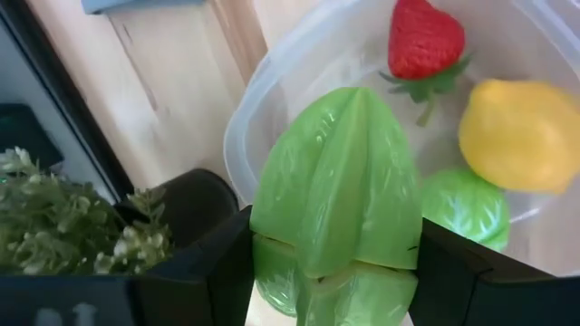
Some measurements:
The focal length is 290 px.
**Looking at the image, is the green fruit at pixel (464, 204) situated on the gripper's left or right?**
That's right.

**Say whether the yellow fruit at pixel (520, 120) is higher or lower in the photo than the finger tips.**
The yellow fruit at pixel (520, 120) is higher in the photo.

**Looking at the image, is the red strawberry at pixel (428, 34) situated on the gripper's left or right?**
That's right.

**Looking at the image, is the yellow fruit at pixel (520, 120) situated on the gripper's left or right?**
That's right.

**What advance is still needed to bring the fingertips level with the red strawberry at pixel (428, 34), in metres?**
Still 0.029 m.

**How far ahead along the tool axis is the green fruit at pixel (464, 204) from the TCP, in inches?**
0.8 in or so.

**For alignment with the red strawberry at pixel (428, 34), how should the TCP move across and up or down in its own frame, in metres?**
You'd move 0.043 m to the right and 0.065 m up.

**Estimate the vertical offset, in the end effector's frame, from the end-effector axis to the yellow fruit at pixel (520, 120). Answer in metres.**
The up/down offset of the yellow fruit at pixel (520, 120) from the tool axis, in the gripper's own frame, is 0.034 m up.

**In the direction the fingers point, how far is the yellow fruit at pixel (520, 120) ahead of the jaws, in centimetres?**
The yellow fruit at pixel (520, 120): 1.0 cm.

